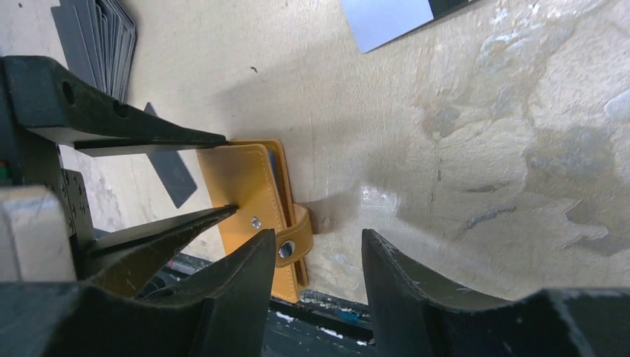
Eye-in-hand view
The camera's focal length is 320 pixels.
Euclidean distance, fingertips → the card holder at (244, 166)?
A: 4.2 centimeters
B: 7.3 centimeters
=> B
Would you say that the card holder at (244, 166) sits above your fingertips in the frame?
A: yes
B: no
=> A
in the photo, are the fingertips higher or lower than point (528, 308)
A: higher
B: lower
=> A
